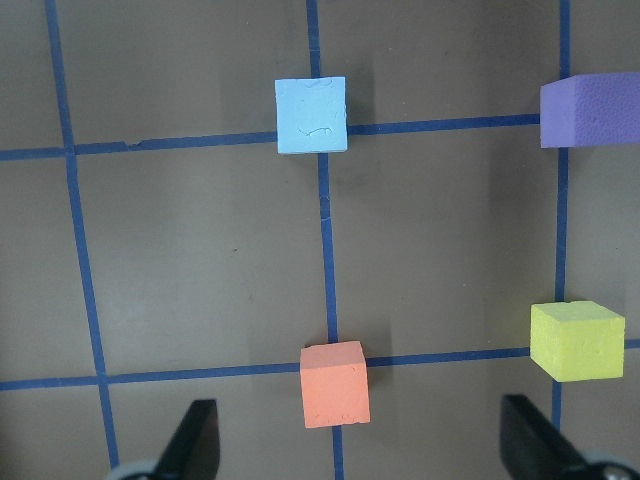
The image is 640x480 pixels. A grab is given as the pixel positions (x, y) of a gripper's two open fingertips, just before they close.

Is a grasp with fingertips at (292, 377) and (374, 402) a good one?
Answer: Yes

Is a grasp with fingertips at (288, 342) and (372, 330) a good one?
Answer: No

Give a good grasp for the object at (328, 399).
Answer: [[292, 384], [375, 377]]

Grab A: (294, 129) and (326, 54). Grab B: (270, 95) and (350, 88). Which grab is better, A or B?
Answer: B

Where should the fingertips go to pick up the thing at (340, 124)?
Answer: [[266, 120], [355, 116]]

